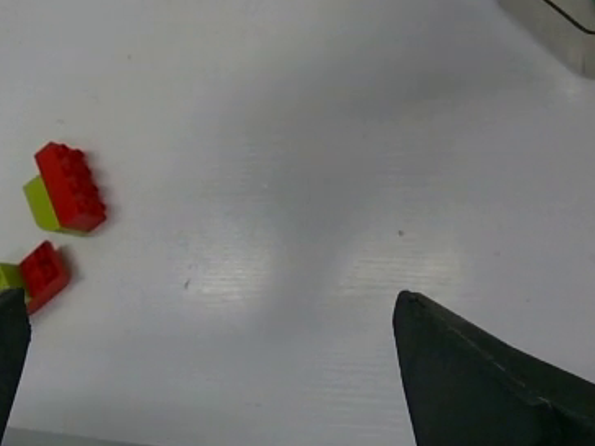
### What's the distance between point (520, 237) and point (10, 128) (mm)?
400 mm

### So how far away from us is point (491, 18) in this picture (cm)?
37.3 cm

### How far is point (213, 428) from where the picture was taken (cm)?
40.5 cm

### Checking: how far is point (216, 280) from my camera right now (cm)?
41.8 cm

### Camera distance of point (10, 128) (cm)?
51.2 cm

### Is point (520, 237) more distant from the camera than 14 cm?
yes

